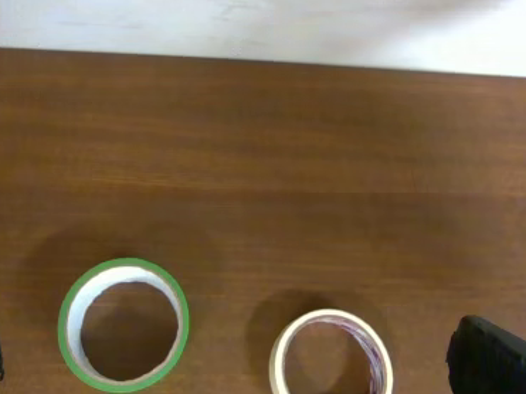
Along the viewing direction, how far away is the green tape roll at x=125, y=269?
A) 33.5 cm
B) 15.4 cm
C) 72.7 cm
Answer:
A
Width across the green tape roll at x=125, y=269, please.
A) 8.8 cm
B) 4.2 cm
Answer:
A
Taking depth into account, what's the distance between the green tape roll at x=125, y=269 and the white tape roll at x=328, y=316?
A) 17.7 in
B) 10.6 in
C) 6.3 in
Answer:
C
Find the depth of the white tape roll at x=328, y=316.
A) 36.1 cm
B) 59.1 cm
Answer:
A
